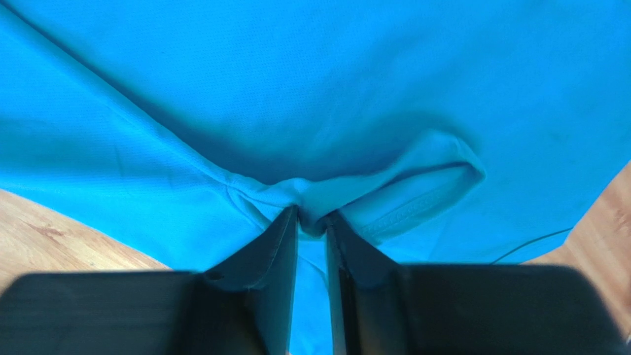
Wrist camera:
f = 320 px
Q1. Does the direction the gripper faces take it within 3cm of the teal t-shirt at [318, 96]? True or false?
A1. true

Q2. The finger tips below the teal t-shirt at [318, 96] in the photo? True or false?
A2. True.

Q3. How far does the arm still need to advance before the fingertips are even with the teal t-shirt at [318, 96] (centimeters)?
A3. Approximately 7.3cm.

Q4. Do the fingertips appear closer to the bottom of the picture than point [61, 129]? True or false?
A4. True.

